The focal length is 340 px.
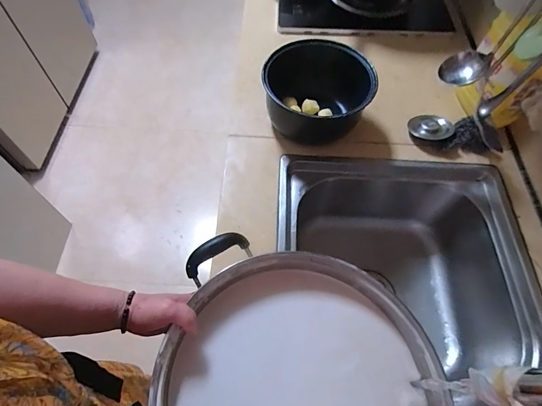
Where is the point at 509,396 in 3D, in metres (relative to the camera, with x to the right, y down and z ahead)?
(0.166, 0.136, 0.252)

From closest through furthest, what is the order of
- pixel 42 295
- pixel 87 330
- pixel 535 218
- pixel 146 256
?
pixel 42 295, pixel 87 330, pixel 535 218, pixel 146 256

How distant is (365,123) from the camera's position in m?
0.68

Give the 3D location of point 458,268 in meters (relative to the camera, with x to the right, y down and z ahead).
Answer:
(0.385, 0.136, 0.734)

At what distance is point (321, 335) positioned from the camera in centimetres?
46.6

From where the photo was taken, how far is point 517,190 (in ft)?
2.19

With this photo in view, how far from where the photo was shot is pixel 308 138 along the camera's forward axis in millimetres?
694

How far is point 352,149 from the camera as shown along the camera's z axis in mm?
699

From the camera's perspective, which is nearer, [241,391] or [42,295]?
[42,295]

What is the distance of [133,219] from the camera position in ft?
4.91

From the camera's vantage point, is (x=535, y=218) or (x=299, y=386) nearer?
(x=299, y=386)

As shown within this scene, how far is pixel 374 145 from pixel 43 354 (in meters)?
0.63

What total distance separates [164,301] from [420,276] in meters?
0.58

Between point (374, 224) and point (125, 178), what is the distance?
4.002 feet

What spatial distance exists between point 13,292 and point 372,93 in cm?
60.5

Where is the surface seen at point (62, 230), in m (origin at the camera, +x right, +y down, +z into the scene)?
(-0.864, 0.115, 1.360)

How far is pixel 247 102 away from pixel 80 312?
54.6 centimetres

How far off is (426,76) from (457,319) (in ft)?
1.73

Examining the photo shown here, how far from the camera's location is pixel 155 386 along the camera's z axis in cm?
37.9

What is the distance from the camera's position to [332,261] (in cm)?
46.8

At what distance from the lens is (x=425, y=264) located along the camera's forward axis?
30.18 inches

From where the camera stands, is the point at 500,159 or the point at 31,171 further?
the point at 31,171

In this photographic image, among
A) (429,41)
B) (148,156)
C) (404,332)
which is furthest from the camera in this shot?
(148,156)
